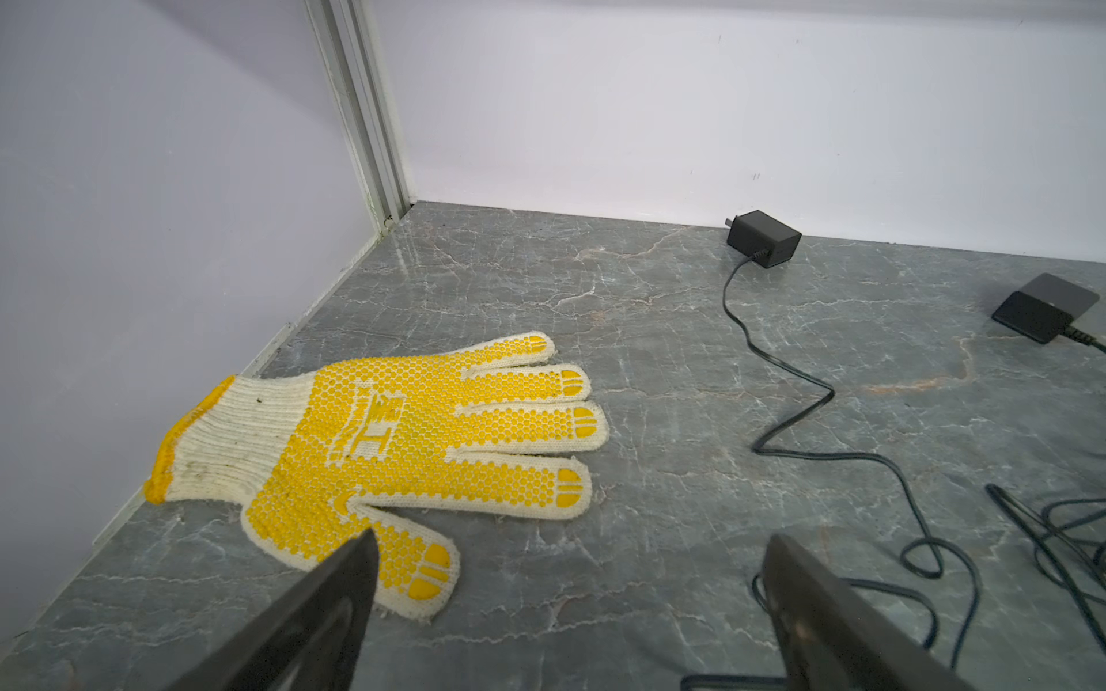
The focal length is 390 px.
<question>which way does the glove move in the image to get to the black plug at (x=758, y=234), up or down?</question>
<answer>up</answer>
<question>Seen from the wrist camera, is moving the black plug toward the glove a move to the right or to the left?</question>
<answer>left</answer>
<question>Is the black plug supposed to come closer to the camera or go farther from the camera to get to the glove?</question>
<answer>closer</answer>
